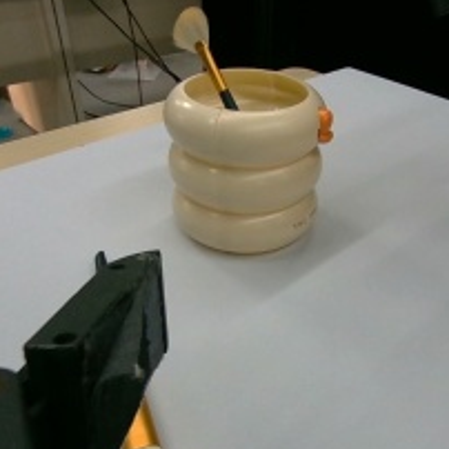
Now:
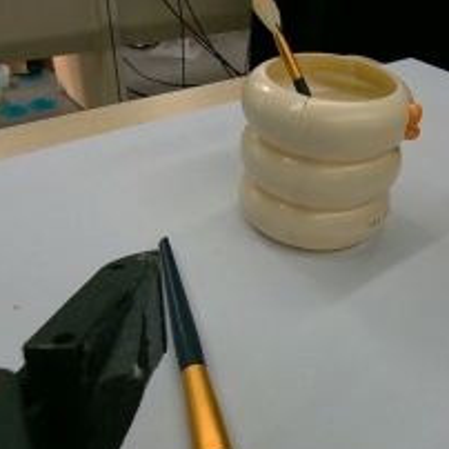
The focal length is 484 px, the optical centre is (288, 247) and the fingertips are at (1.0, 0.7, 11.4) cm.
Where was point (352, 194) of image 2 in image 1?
[275, 198]
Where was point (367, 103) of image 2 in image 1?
[278, 112]
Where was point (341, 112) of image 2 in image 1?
[253, 122]
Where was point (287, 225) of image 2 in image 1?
[218, 232]
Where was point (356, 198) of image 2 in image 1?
[280, 202]
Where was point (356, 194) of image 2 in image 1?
[280, 197]
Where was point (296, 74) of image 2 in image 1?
[222, 89]
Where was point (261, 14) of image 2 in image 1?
[180, 34]
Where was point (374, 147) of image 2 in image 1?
[290, 152]
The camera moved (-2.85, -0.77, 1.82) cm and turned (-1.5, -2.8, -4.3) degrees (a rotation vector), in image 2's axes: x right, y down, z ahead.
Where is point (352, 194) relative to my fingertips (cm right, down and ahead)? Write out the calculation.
In image 1: (275, 198)
Lens distortion: small
With the camera's turn undone = (275, 198) rotated by (1.5, 2.8, 4.3) degrees = (303, 185)
Shift in x = 303 - 352 = -49 px
Pixels from centre = 303 - 288 = 15 px
Depth = (focal length · move right - pixels from centre · move ahead) / shift = (484 · (-2.85) - 15 · 1.82) / (-49) = (-1379.4 - 27.3) / (-49) = -1406.7 / (-49) = 28.7 cm
Right of the camera = (x - centre x) · depth / focal length = (352 - 288) · 28.7 / 484 = 3.8 cm
Down from the camera = (y - centre y) · depth / focal length = (194 - 247) · 28.7 / 484 = -3.1 cm
Offset = (right, down, depth) - fingertips = (3.8, -3.1, 28.7) - (1.0, 0.7, 11.4) = (2.8, -3.8, 17.3) cm
Would closing now pinch that exact spot? no
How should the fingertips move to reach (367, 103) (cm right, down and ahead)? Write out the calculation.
In image 1: (278, 112)
Lens distortion: small
With the camera's turn undone = (278, 112) rotated by (1.5, 2.8, 4.3) degrees = (312, 99)
Shift in x = 312 - 367 = -55 px
Pixels from centre = 312 - 288 = 24 px
Depth = (focal length · move right - pixels from centre · move ahead) / shift = (484 · (-2.85) - 24 · 1.82) / (-55) = (-1379.4 - 43.68) / (-55) = -1423.08 / (-55) = 25.9 cm
Right of the camera = (x - centre x) · depth / focal length = (367 - 288) · 25.9 / 484 = 4.2 cm
Down from the camera = (y - centre y) · depth / focal length = (103 - 247) · 25.9 / 484 = -7.7 cm
Offset = (right, down, depth) - fingertips = (4.2, -7.7, 25.9) - (1.0, 0.7, 11.4) = (3.2, -8.4, 14.5) cm
Would closing now pinch that exact spot? no
